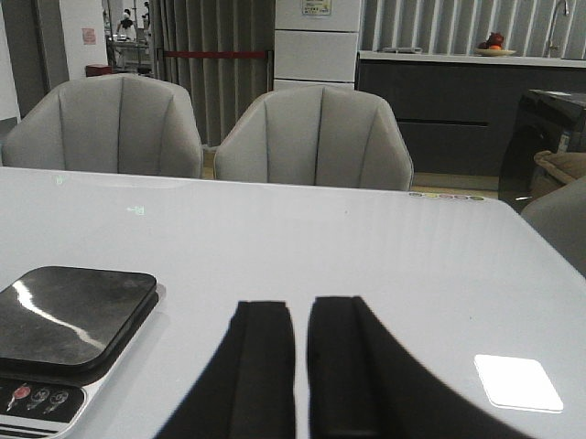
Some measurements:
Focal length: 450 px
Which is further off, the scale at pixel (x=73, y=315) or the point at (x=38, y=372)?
the scale at pixel (x=73, y=315)
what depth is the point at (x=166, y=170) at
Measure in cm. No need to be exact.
~115 cm
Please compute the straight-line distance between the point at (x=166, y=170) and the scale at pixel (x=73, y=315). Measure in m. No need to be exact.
~0.79 m
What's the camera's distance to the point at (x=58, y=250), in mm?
~594 mm
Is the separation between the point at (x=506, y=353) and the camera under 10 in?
no
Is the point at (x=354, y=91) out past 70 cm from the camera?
yes
